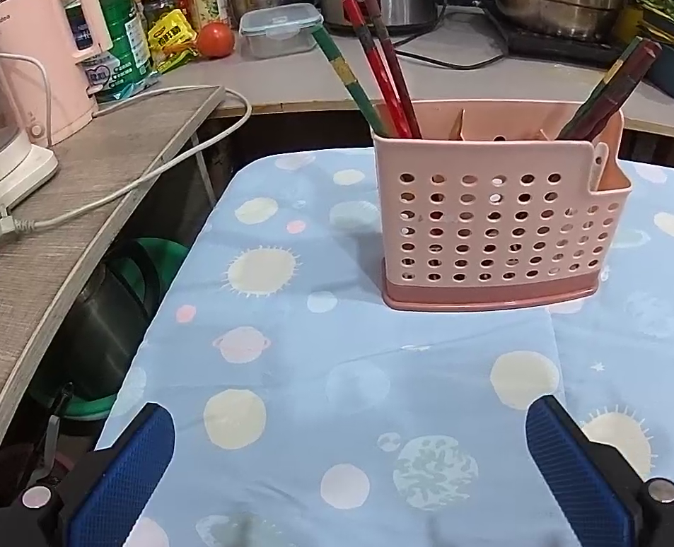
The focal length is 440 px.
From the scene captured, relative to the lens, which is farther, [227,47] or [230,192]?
[227,47]

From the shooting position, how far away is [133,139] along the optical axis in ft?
1.54

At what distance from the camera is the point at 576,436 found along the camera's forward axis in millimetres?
84

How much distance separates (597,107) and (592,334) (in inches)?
6.79

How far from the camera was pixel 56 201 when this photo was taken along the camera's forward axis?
0.39 meters

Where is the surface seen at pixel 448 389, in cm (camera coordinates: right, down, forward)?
(7.5, 7.9, 28.1)

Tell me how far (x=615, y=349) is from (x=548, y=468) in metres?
0.24

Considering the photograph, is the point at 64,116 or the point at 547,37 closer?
the point at 64,116

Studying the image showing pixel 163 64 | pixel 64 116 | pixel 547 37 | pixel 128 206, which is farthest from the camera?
pixel 163 64

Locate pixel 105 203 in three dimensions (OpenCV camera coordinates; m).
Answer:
(-0.223, -0.067, 0.372)

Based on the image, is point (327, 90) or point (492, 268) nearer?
point (492, 268)

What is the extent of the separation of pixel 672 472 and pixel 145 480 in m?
0.30

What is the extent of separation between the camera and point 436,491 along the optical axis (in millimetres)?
232

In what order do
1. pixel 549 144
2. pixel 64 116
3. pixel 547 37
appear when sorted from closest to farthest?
pixel 549 144 → pixel 64 116 → pixel 547 37

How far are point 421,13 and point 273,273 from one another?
652mm

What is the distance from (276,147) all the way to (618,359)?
1.845 ft

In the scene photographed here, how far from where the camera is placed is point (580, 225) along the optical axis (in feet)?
0.88

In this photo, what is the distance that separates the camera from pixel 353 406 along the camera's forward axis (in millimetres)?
281

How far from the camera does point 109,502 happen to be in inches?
2.84

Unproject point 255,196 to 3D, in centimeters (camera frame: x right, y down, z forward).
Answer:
(-9.0, -8.5, 47.1)

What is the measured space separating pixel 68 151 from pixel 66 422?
0.36 metres

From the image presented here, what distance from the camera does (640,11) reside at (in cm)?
58.7

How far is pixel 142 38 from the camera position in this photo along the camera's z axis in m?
0.64
